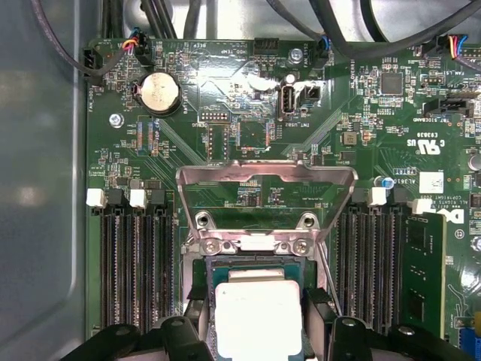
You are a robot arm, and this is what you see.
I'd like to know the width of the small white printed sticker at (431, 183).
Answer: 14 millimeters
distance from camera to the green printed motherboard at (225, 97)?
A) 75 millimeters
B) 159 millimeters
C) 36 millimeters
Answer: B
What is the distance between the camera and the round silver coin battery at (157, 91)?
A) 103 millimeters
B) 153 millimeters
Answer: B
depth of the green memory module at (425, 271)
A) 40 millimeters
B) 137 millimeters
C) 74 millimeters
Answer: B
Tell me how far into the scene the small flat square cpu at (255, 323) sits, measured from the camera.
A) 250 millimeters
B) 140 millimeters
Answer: B
